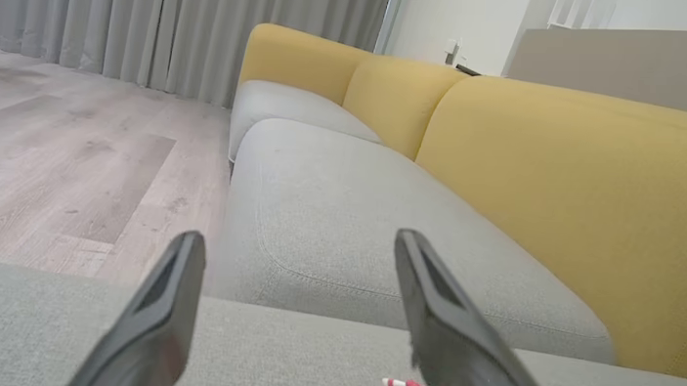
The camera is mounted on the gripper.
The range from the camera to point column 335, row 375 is 13 inches.
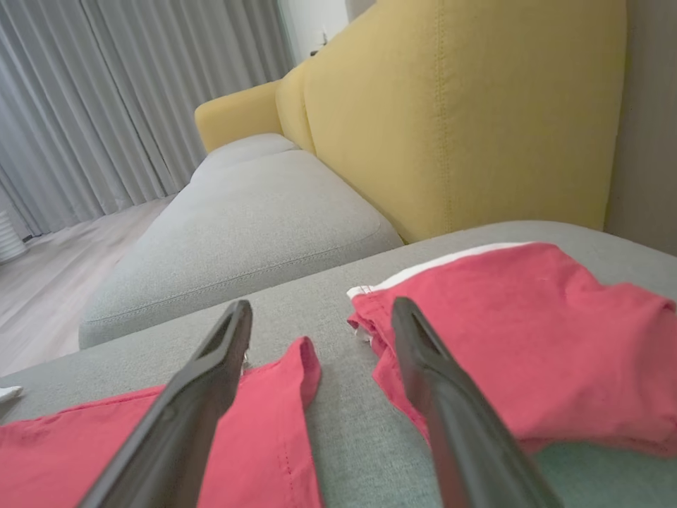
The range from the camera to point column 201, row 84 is 122 inches.
